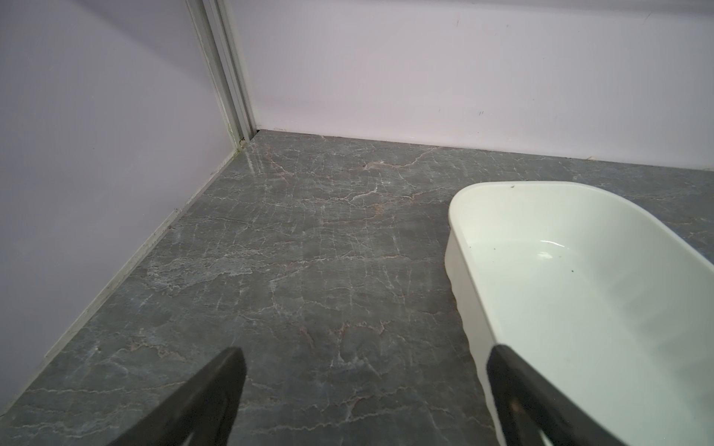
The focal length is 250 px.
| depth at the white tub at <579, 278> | 230mm |
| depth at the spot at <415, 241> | 262mm |
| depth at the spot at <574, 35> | 324mm |
